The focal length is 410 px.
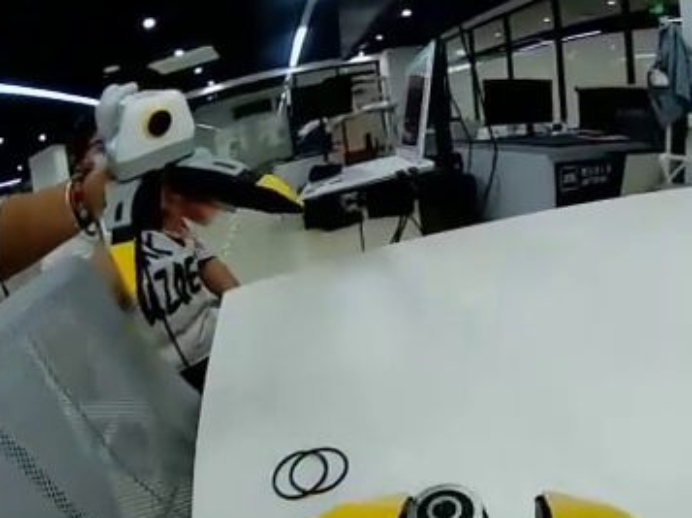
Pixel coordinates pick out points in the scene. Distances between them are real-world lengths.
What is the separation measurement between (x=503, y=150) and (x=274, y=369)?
2104 millimetres

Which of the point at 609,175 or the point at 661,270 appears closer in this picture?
the point at 661,270

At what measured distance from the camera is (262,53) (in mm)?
4927

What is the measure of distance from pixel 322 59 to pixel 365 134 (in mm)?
1625

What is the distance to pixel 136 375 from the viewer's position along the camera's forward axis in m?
0.331

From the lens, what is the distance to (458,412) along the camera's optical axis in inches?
11.04

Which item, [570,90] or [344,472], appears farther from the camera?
[570,90]

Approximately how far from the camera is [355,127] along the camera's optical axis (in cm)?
455.6

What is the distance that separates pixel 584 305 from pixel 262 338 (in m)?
0.367

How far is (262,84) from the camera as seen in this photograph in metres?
5.271

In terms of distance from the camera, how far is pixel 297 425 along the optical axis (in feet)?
1.022

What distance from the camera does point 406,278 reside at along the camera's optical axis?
1.803 ft

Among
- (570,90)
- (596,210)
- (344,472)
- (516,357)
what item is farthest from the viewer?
(570,90)

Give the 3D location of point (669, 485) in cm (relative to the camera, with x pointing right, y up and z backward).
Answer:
(18.0, -13.2, -15.5)

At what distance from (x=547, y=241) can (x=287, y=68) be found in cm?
549.5

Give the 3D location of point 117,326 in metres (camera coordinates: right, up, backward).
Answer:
(-0.223, -0.055, -0.345)

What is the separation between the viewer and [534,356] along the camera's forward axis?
0.319 m
